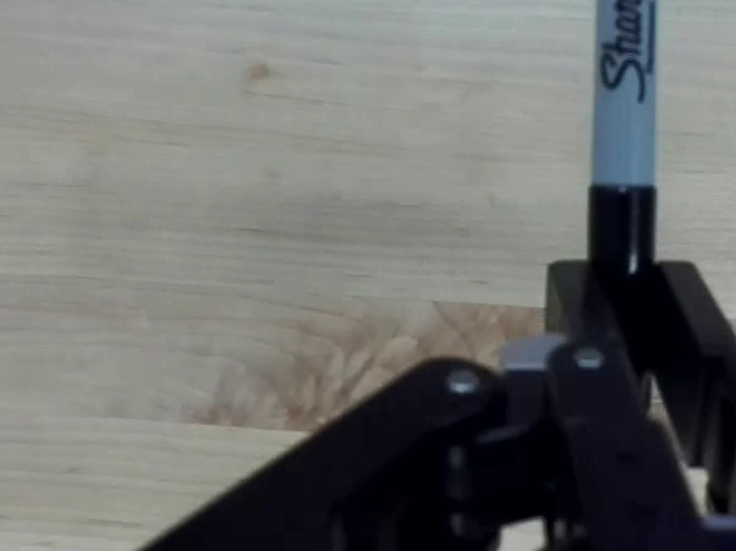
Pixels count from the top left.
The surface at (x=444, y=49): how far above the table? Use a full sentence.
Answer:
Measured up from the table, the surface at (x=444, y=49) is at 0.0 cm.
